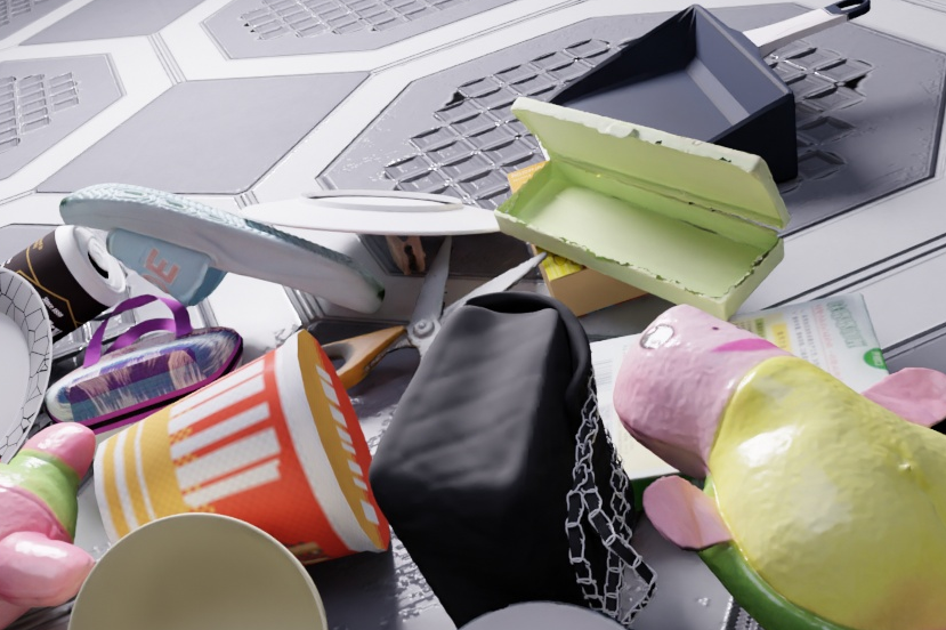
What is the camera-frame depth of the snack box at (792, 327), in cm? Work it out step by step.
Opposite edges: (604, 426), (871, 317)
Actual size across the view ≈ 15.8 cm
Apparent size = √((871 - 604)² + (426 - 317)²) = 288 px
Focal length ≈ 1050 px
Distance from the camera = focal length × actual size / apparent size = 1050 × 15.8 / 288 = 57.6 cm
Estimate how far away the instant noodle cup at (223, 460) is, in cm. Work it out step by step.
Opposite edges: (95, 454), (370, 452)
Actual size across the view ≈ 14.8 cm
Apparent size = √((370 - 95)² + (454 - 452)²) = 275 px
Distance from the camera = focal length × actual size / apparent size = 1050 × 14.8 / 275 = 56.5 cm
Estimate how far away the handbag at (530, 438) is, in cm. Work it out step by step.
Opposite edges: (506, 291), (506, 607)
Actual size across the view ≈ 13.9 cm
Apparent size = 607 - 291 = 316 px
Distance from the camera = focal length × actual size / apparent size = 1050 × 13.9 / 316 = 46.2 cm
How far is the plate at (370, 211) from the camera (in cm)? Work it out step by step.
Opposite edges: (242, 212), (494, 212)
Actual size across the view ≈ 19.0 cm
Apparent size = 494 - 242 = 252 px
Distance from the camera = focal length × actual size / apparent size = 1050 × 19.0 / 252 = 79.2 cm
